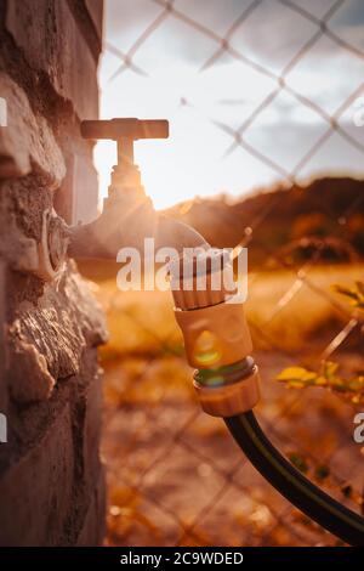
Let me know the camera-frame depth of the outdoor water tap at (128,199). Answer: About 20.3 in from the camera.
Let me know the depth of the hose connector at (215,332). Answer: About 18.9 in from the camera.
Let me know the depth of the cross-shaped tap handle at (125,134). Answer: About 20.3 in from the camera.
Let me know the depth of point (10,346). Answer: About 16.4 in from the camera.
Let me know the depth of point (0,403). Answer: About 16.2 in from the camera.
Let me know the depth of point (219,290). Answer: About 18.8 in from the camera.
